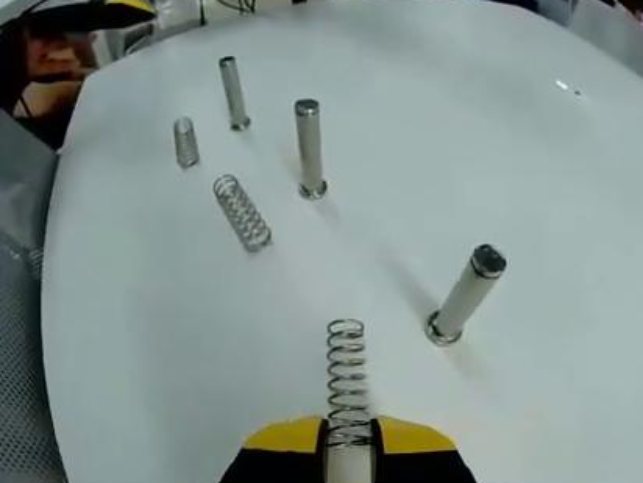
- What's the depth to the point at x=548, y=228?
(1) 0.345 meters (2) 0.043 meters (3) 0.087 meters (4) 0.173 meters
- 4
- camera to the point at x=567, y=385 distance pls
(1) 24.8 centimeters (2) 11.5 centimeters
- 2
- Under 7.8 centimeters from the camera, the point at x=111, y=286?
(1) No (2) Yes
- 1
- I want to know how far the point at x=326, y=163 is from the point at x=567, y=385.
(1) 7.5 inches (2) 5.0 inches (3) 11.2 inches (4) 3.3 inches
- 1
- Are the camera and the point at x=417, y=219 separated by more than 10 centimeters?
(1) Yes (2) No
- 1
